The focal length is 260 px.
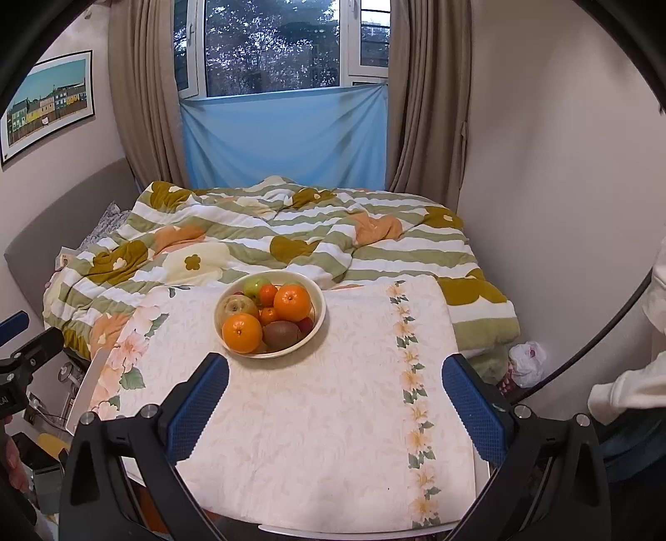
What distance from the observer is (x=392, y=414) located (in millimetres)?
319

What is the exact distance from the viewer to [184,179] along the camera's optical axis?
1.351 metres

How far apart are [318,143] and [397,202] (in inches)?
24.68

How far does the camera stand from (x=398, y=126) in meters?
1.181

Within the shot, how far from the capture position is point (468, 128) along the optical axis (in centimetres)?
104.8

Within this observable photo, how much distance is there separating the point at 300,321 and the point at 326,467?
22.1cm

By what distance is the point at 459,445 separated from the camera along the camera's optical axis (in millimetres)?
267

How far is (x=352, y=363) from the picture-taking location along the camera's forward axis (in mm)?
385

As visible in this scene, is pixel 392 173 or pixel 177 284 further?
pixel 392 173

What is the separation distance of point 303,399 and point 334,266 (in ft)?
1.674

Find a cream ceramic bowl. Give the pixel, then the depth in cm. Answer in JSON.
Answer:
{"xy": [317, 322], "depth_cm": 40.7}

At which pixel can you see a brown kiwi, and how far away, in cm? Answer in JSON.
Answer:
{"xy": [282, 334], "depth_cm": 36.5}

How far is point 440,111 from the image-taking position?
106.8 centimetres

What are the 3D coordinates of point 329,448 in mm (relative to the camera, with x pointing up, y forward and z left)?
(-213, 284, 6)

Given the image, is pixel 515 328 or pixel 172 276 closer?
pixel 515 328

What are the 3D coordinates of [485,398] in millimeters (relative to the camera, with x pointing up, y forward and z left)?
(-41, 73, -54)

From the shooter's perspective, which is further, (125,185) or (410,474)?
(125,185)

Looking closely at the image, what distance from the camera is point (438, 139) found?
1.186 m

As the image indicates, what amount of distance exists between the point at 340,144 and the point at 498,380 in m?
1.462
